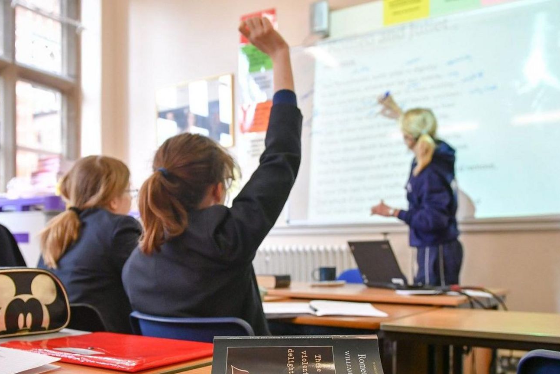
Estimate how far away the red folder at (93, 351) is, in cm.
91.7
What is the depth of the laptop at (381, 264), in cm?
264.8
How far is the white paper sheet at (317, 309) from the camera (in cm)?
180.0
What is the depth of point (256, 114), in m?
4.812
